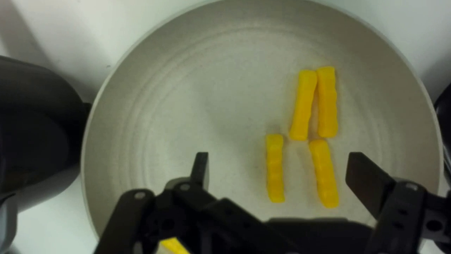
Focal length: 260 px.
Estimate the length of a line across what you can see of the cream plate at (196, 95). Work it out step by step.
Actual span ≈ 22.5 cm
Edge pixels: (88, 120), (431, 106)
Span in the image = √((431 − 88)² + (120 − 106)²) = 343 px
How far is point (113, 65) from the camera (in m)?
0.204
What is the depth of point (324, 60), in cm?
19.1
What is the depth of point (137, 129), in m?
0.201
